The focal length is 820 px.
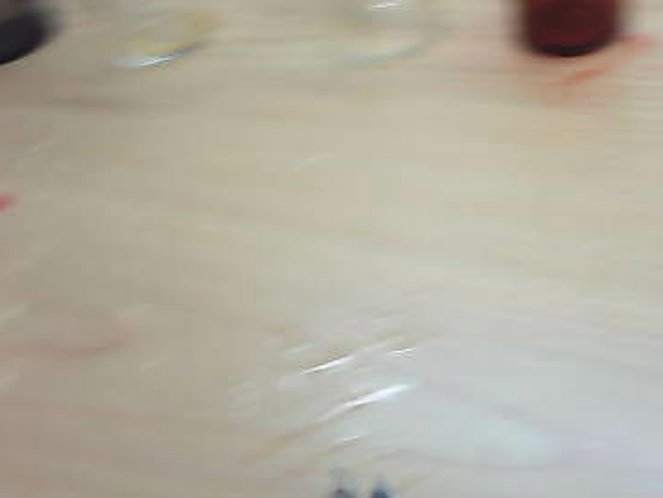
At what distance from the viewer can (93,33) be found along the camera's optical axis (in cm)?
45.2

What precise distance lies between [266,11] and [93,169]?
129mm

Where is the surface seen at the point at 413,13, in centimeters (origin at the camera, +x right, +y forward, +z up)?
(3.9, 39.2, 11.4)

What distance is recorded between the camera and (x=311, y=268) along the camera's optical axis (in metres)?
0.285

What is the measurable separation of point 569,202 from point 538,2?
9.6 cm

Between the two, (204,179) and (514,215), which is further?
(204,179)

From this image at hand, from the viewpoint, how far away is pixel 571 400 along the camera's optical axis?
0.223 m

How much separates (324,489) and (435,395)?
3.9 cm

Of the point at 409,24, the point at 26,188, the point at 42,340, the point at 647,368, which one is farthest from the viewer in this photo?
the point at 409,24

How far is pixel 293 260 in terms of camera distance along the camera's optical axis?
290 millimetres

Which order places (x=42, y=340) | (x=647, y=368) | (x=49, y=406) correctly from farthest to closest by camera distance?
(x=42, y=340) → (x=49, y=406) → (x=647, y=368)

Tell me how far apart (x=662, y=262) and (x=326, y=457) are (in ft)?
0.381

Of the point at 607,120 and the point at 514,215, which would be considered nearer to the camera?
the point at 514,215

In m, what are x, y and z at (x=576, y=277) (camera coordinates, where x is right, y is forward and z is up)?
(0.076, 0.251, -0.009)

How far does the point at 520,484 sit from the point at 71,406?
139 mm

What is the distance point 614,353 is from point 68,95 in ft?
0.959

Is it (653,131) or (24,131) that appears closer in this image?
(653,131)

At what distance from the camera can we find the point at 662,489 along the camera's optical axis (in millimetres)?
199

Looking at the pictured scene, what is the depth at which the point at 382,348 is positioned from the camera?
0.829ft

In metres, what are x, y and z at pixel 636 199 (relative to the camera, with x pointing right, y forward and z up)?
(0.103, 0.268, 0.016)

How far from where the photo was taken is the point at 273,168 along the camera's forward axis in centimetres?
33.0

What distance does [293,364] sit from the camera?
0.845 feet

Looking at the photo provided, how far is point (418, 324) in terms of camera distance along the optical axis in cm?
25.5
